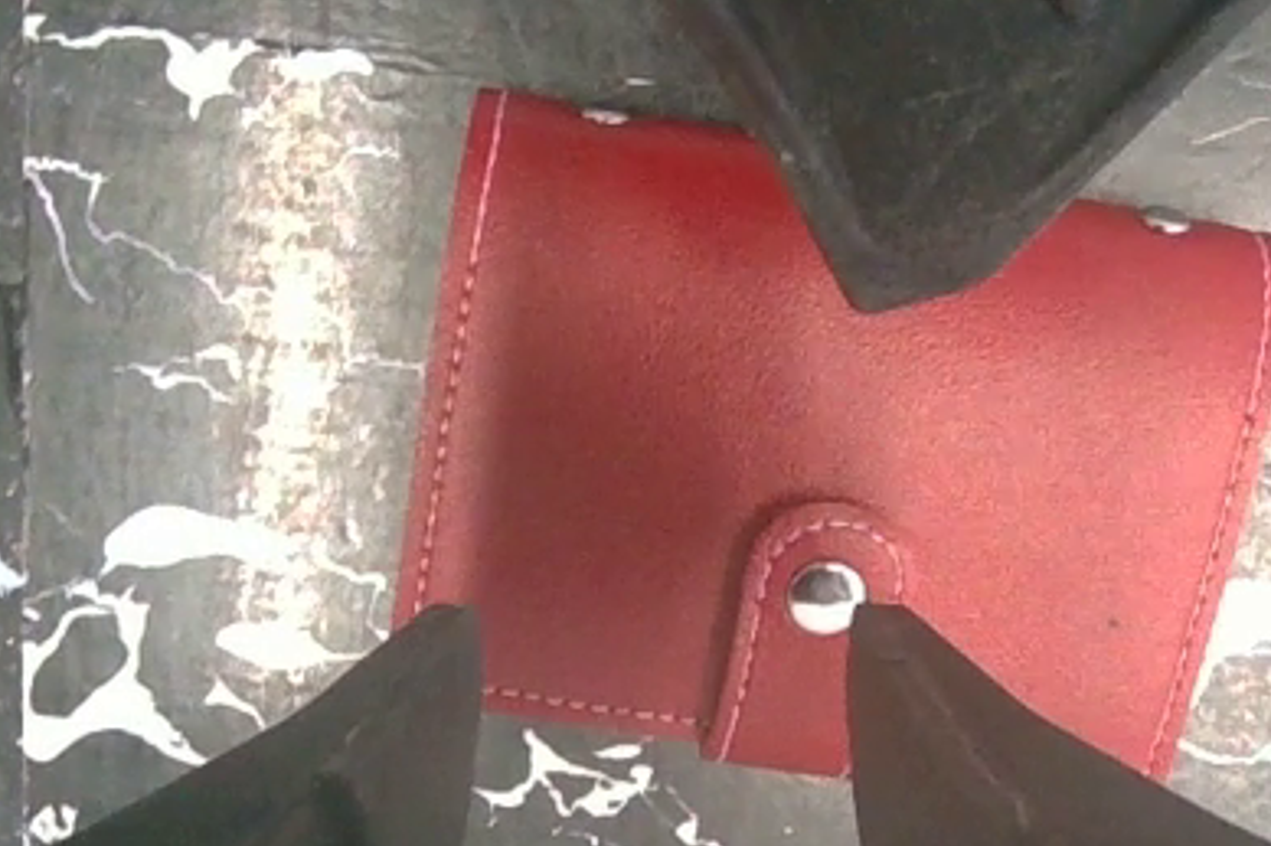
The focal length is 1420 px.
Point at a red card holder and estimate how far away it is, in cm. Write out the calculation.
Location: (710, 436)
Edges: (430, 389), (1232, 543)
Span in pixels = sqrt((1232 - 430)**2 + (543 - 389)**2) = 817 px
Actual span ~ 10.3 cm
Depth = focal length * actual span / span in pixels = 1420 * 10.3 / 817 = 17.9 cm
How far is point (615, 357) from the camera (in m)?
0.172
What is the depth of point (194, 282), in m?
0.190
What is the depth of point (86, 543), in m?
0.196
